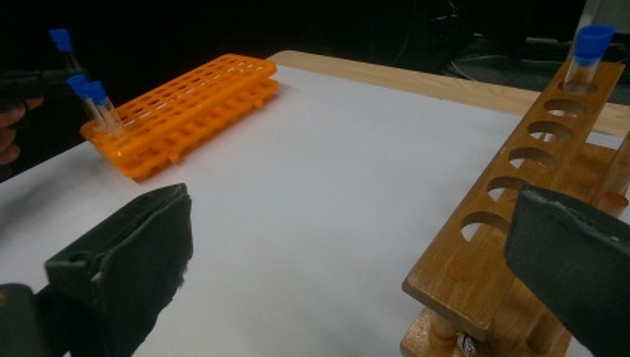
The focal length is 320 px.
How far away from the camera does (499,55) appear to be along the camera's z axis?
175.0cm

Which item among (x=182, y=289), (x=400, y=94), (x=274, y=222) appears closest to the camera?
(x=182, y=289)

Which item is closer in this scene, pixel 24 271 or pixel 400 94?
pixel 24 271

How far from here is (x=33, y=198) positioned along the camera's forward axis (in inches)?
15.34

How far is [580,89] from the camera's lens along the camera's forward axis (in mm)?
211

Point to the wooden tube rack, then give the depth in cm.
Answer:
(535, 149), 18.1 cm

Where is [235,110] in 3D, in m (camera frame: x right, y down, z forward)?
(-0.105, -0.089, 0.429)

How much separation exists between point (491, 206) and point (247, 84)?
0.346 meters

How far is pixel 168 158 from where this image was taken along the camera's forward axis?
38.0 centimetres

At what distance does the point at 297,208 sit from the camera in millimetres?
298

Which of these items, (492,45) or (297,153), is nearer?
(297,153)

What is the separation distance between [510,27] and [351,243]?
5.467 ft

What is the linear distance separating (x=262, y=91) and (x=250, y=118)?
0.044 m

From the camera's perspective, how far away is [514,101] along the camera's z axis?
39.8cm

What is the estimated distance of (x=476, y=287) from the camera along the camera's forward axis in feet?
0.421

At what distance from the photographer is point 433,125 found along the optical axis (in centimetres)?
35.8

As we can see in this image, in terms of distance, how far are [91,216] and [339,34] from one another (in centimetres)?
143.4

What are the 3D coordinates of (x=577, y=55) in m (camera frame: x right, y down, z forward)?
(0.162, -0.075, 0.197)
